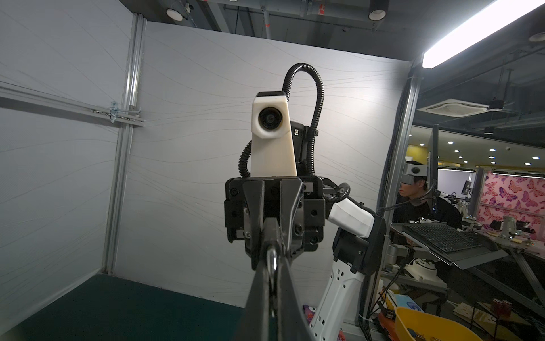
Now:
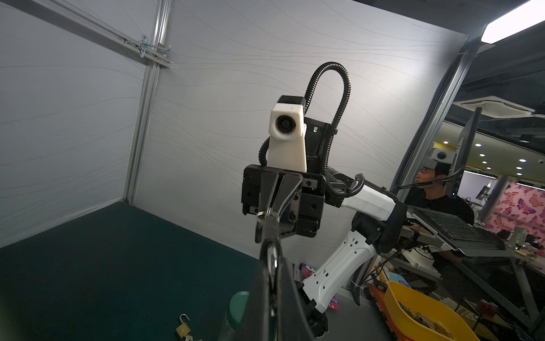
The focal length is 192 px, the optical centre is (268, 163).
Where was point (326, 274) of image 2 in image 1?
[327, 322]
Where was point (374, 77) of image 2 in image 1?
[339, 107]
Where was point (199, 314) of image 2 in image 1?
out of view
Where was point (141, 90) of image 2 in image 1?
[115, 152]
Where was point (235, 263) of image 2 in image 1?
[231, 323]
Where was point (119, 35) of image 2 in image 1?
[87, 106]
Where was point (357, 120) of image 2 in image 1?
[332, 148]
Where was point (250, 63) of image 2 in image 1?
[222, 111]
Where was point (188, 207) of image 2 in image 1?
[175, 266]
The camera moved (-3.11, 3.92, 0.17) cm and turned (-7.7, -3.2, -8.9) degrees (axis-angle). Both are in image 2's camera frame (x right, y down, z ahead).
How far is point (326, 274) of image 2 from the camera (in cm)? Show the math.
Match in image 1: (327, 322)
Lens distortion: small, but non-square pixels can throw off triangulation
Depth by eye ≈ 46.1 cm
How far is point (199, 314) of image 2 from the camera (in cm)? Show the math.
Match in image 1: out of view, so can't triangulate
Depth by eye ≈ 49.0 cm
